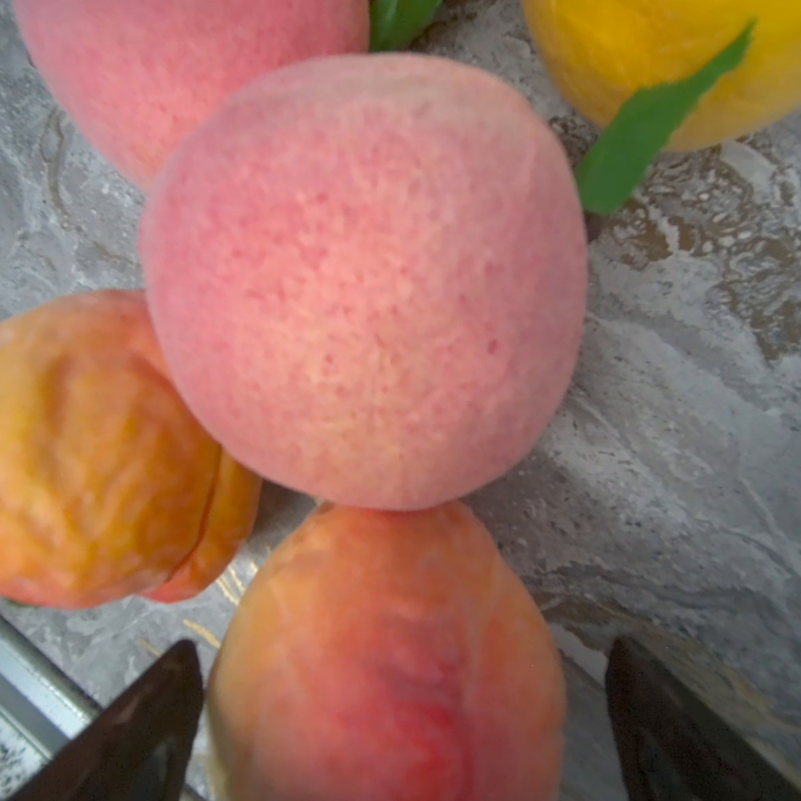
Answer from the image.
Looking down the gripper's axis, the fingertips are behind the orange-red peach at (141, 67) by 4.1 cm.
In the wrist camera view, aligning the jaws with the orange-red peach at (141, 67) takes a move of 5.1 cm to the left and 10.2 cm up.
